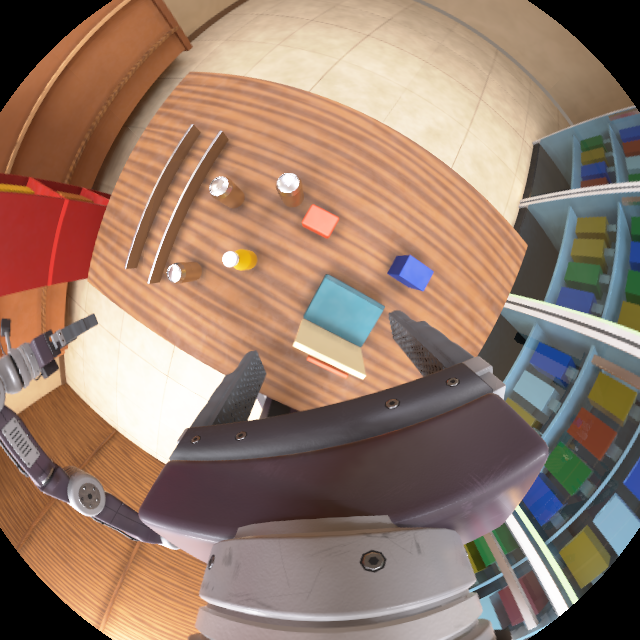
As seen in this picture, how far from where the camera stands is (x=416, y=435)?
0.048 meters

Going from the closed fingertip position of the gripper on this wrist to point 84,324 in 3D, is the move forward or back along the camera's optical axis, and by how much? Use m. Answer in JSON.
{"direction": "forward", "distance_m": 0.081}

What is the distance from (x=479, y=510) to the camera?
0.028 metres

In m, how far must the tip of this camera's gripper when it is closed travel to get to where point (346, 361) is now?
0.346

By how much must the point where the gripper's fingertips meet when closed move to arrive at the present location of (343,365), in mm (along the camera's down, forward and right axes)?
(80, 314, 48)

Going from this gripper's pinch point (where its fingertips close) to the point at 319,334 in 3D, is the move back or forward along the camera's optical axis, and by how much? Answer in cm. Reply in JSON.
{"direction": "forward", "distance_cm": 38.4}

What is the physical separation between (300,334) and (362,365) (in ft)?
0.547

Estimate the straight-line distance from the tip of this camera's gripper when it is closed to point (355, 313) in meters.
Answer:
0.429

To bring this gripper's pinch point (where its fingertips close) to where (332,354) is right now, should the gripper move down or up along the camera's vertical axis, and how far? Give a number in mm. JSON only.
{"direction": "down", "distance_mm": 57}

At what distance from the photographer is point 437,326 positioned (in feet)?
2.179

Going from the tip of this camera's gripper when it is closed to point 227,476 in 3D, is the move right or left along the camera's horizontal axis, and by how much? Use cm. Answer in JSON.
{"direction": "left", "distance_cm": 2.9}

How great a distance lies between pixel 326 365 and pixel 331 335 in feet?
0.408

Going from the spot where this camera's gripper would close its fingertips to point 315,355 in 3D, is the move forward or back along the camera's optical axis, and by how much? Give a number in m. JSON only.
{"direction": "forward", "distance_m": 0.308}

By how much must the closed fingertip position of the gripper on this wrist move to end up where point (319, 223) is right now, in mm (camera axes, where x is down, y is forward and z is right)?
(-262, 356, -5)

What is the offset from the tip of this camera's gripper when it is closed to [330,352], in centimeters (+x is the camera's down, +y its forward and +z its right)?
(5.3, 33.2, 2.0)

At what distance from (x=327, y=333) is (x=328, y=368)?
0.127m

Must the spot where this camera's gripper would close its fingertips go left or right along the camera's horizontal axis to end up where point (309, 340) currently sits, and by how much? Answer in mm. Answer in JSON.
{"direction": "left", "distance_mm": 28}

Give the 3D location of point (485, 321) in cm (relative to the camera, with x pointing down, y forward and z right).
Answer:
(0.5, 66.5, 58.4)

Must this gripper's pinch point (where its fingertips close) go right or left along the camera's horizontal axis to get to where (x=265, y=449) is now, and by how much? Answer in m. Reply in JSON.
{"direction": "left", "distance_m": 0.020}

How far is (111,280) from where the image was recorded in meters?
0.596
